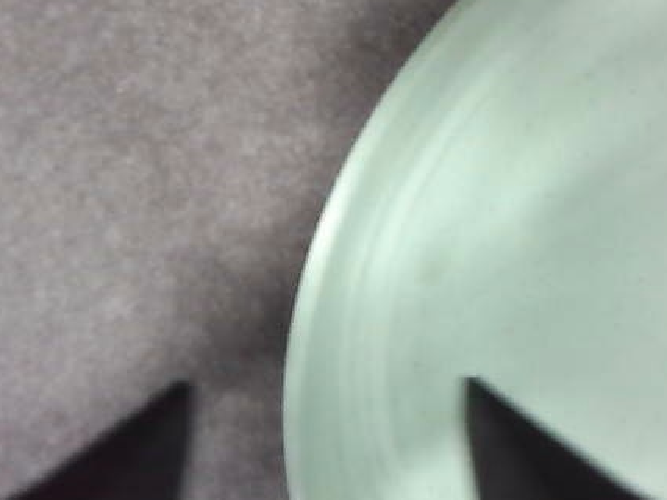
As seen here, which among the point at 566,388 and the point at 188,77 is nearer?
the point at 188,77

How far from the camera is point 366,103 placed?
13.5 centimetres

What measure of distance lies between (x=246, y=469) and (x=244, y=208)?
0.187 ft

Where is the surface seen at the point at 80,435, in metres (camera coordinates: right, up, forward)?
(-0.052, -0.038, 0.145)

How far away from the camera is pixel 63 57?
12.7cm

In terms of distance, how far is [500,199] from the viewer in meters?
0.139

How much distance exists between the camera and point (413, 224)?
0.441 ft

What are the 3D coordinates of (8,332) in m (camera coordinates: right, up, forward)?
(-0.063, -0.016, 0.138)

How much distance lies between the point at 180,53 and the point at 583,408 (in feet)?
0.364

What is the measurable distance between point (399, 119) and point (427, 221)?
0.095ft

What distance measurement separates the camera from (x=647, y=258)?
0.484 ft

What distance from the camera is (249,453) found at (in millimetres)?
152

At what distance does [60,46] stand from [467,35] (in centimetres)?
7.2

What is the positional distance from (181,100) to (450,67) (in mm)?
50

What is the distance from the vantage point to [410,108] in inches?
4.48

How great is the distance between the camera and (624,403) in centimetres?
15.5

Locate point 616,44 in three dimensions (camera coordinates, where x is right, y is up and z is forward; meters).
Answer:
(0.052, 0.038, 0.131)

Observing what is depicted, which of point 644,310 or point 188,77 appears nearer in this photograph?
point 188,77

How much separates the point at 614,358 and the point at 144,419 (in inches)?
3.89

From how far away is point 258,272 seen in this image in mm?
141
